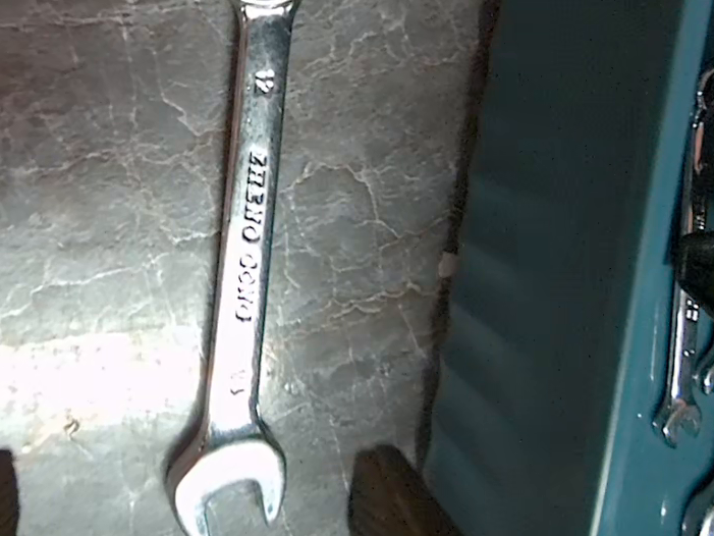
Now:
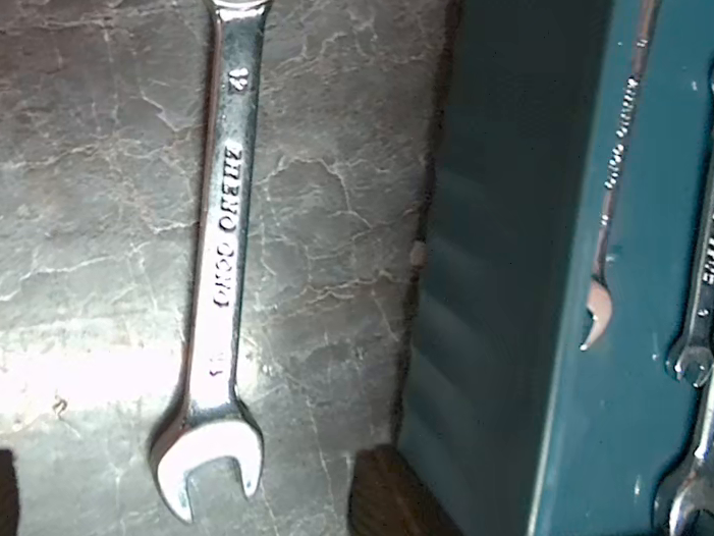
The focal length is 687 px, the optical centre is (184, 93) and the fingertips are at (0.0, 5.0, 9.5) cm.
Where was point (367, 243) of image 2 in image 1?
[394, 253]
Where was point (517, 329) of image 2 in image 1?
[563, 342]
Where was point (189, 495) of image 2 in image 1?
[207, 520]
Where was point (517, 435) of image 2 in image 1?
[561, 455]
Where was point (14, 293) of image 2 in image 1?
[25, 308]
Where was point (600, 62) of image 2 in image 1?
[670, 60]
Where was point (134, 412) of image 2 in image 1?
[150, 432]
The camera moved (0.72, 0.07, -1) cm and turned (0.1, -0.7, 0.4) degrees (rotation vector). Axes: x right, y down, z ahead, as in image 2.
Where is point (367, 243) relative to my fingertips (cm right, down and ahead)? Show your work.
Match in image 1: (394, 253)
Lens distortion: small
With the camera's turn undone = (394, 253) rotated by (-0.1, 0.7, -0.4) degrees = (404, 253)
Shift in x = 404 − 367 = 37 px
Pixels from centre = 404 − 184 = 220 px
Depth = (focal length × move right − pixels from centre × move ahead) ÷ shift = (687 × 0.72 − 220 × (-1)) ÷ 37 = (494.64 − (-220)) ÷ 37 = 714.64 ÷ 37 = 19.3 cm
Right of the camera ≈ 5.1 cm
Down from the camera ≈ 3.9 cm
From the fingertips = (right, down, depth) − fingertips = (5.1, 3.9, 19.3) − (0.0, 5.0, 9.5) = (5.1, -1.1, 9.8) cm
If I closed now, would that point be between the fingertips? no
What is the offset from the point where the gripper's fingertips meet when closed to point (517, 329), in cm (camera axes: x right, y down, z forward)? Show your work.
Match in image 1: (563, 342)
Lens distortion: small
With the camera's turn undone = (563, 342) rotated by (-0.1, 0.7, -0.4) degrees = (576, 342)
Shift in x = 576 − 517 = 59 px
Pixels from centre = 576 − 184 = 392 px
Depth = (focal length × move right − pixels from centre × move ahead) ÷ shift = (687 × 0.72 − 392 × (-1)) ÷ 59 = (494.64 − (-392)) ÷ 59 = 886.64 ÷ 59 = 15.0 cm
Right of the camera ≈ 7.3 cm
Down from the camera ≈ 4.8 cm
From the fingertips = (right, down, depth) − fingertips = (7.3, 4.8, 15.0) − (0.0, 5.0, 9.5) = (7.3, -0.2, 5.5) cm
If I closed now, would that point be between the fingertips? no
